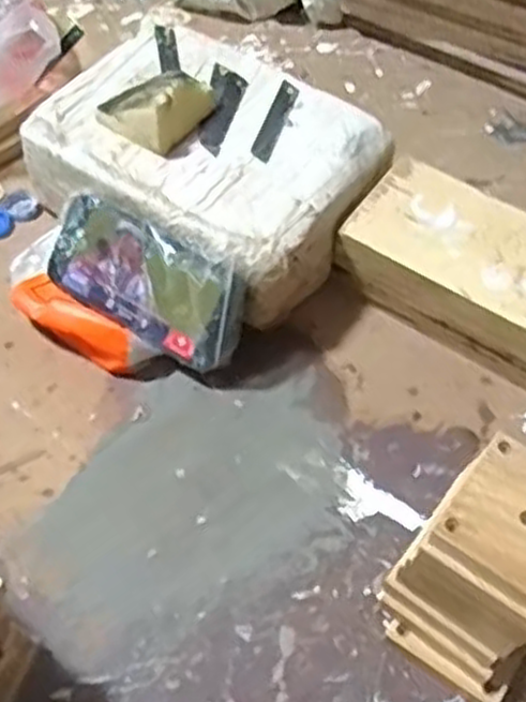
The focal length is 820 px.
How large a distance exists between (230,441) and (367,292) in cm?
17.7

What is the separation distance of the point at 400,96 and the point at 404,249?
0.272 metres

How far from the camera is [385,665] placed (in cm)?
54.8

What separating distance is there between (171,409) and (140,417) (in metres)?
0.025

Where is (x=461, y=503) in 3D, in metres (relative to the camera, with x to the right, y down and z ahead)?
(0.115, 0.088, 0.474)

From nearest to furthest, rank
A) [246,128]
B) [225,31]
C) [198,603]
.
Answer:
[198,603], [246,128], [225,31]

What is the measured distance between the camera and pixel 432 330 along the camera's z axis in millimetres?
688

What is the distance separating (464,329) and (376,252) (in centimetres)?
9.5

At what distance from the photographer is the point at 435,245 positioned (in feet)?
2.181

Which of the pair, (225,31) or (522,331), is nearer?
(522,331)

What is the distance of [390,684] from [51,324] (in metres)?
0.371

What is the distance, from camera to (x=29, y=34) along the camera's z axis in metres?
0.790

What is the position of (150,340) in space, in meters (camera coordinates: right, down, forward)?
(-0.091, -0.009, 0.663)

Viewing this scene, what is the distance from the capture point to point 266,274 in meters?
0.626

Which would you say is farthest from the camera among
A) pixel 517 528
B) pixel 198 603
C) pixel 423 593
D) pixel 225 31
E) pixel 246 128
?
pixel 225 31

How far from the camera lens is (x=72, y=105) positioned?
695 millimetres

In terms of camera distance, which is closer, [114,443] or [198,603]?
[198,603]

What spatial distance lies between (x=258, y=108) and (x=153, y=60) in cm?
11.6

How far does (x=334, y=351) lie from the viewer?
2.283 feet

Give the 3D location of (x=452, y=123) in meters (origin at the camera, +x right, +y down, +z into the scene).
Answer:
(0.196, -0.235, 0.844)

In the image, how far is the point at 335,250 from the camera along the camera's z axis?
69.2 cm

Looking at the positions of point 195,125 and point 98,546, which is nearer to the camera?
point 98,546

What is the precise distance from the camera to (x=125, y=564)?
0.580m
